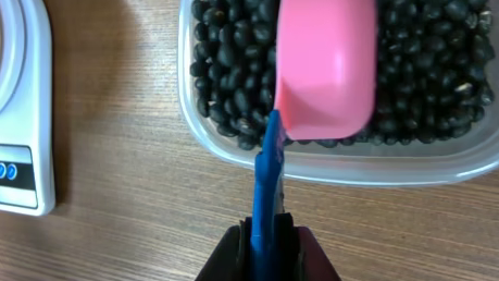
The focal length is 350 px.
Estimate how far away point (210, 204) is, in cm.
25.7
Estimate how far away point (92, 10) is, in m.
0.293
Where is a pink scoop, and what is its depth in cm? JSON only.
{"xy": [325, 28], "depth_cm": 13.1}
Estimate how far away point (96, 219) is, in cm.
29.5
